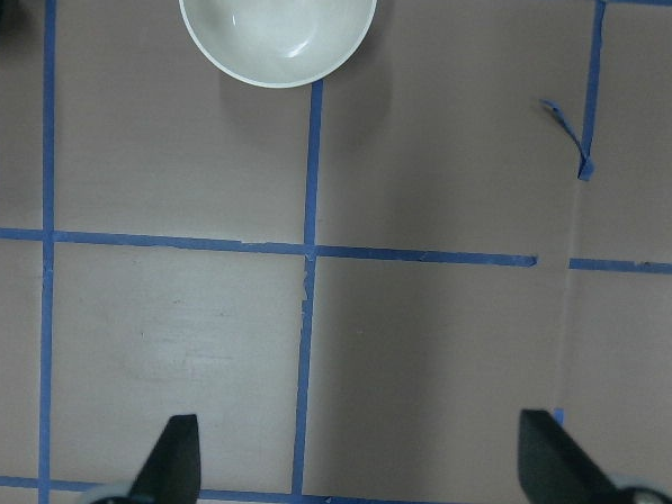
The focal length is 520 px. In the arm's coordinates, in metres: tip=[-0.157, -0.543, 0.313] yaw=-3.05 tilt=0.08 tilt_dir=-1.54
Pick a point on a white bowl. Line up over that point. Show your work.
White bowl: pixel (277, 15)
Spot straight below the gripper: (329, 286)
Gap right in the picture ≈ -0.040 m
Gap up in the picture ≈ 0.241 m
Picture right, in the arm's axes = (cos(yaw), sin(yaw)) = (cos(-3.05), sin(-3.05)) = (-0.996, -0.091)
Picture up, in the arm's axes = (-sin(yaw), cos(yaw)) = (0.091, -0.996)
Move = gap right × picture right + gap up × picture up = -0.040 × (-0.996, -0.091) + 0.241 × (0.091, -0.996) = (0.062, -0.236) m
Goal = tip + move = (-0.157, -0.543) + (0.062, -0.236) = (-0.095, -0.779) m
Distance to move = √(0.062² + (-0.236)²) = 0.244 m
Lined up to begin with (within 0.02 m)? 0.244 ≥ 0.02, so no
